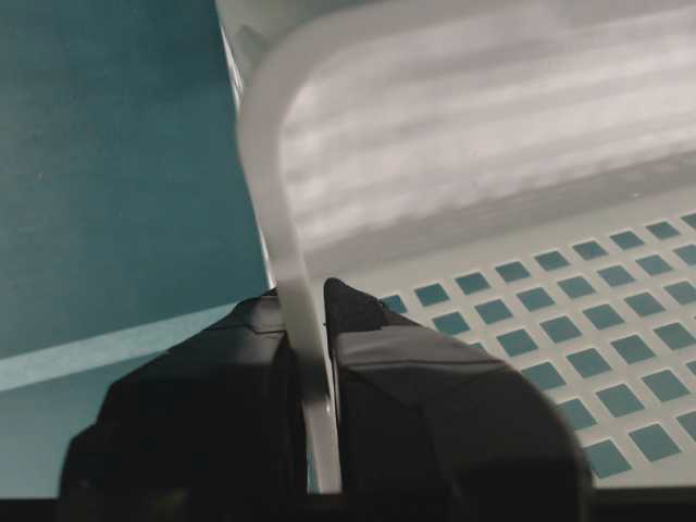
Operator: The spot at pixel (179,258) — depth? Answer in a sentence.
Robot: The estimated depth of the spot at pixel (179,258) from the camera is 243 mm.
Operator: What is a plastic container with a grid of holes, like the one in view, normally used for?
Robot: Holding or storing things
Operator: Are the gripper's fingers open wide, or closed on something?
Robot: Closed on something thin
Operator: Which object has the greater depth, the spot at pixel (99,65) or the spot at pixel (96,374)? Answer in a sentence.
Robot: As for the spot at pixel (99,65) and the spot at pixel (96,374), the farther away is the spot at pixel (96,374).
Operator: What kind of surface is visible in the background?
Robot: It is a flat blue-green surface with a paler stripe across it.
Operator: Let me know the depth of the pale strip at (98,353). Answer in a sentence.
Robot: From the viewpoint of this photo, the pale strip at (98,353) is 249 mm away.
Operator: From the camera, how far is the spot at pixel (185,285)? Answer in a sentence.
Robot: The camera is separated from the spot at pixel (185,285) by 248 mm.
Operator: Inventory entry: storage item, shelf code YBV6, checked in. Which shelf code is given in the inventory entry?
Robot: The shelf code is YBV6.
